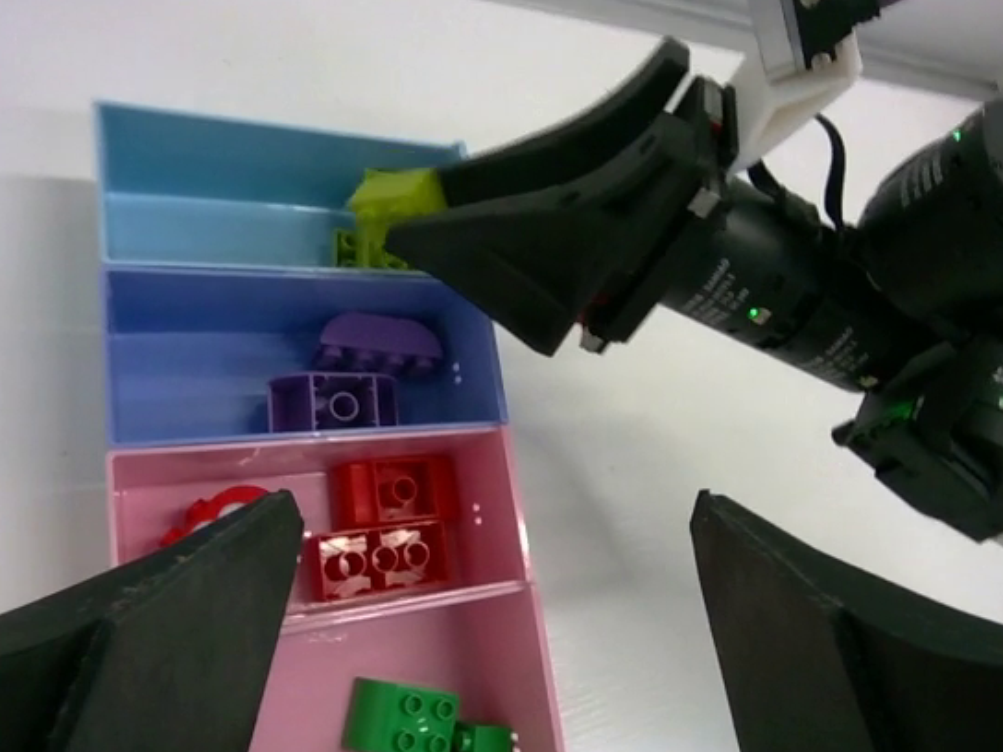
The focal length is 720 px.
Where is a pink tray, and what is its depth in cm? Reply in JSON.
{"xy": [471, 638], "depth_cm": 37.4}
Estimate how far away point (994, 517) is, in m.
0.29
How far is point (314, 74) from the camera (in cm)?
42.7
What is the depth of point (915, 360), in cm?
28.4
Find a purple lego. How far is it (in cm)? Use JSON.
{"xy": [360, 343], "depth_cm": 35.9}
